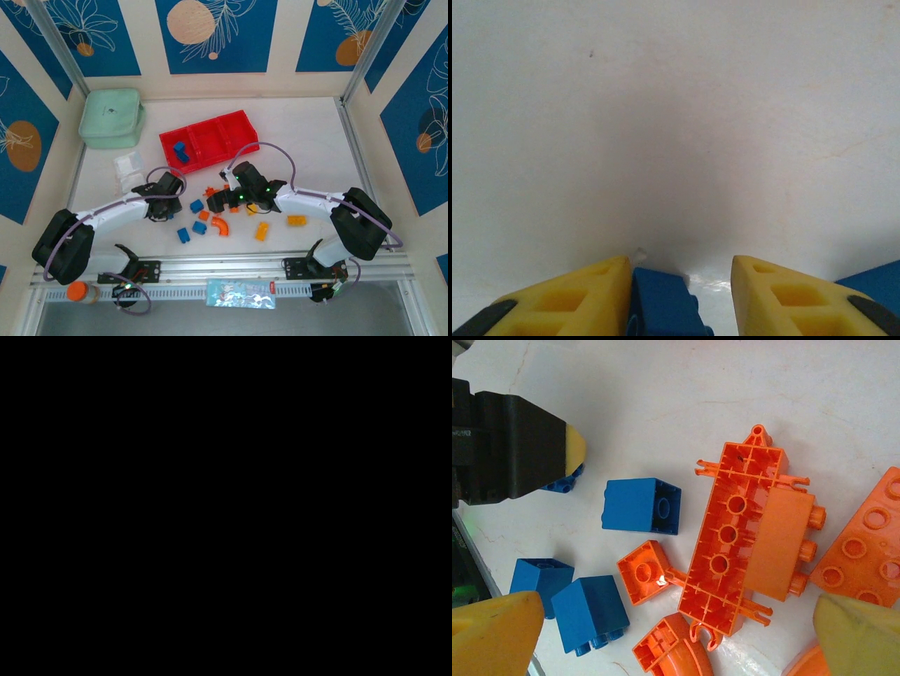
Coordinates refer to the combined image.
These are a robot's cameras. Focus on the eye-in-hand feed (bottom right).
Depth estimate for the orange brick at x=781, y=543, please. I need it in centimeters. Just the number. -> 11.9
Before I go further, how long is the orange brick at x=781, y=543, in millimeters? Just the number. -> 47
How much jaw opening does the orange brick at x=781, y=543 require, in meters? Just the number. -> 0.025
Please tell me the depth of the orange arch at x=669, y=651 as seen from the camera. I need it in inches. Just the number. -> 6.0
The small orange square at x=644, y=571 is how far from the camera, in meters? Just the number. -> 0.181
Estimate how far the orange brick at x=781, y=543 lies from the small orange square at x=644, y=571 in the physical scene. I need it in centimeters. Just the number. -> 9.4
